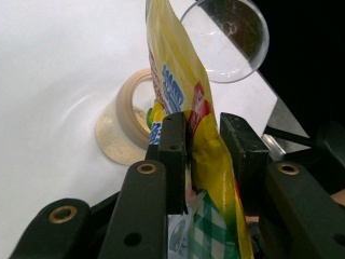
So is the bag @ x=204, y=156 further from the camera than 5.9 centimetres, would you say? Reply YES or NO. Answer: YES
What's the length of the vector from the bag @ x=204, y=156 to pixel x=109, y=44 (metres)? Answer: about 0.275 metres
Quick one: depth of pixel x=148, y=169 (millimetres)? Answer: about 77 millimetres
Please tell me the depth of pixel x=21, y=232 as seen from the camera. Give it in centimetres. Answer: about 21.3 centimetres
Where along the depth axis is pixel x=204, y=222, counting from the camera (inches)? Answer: about 3.2 inches
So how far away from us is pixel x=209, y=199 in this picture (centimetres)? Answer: about 8.1 centimetres
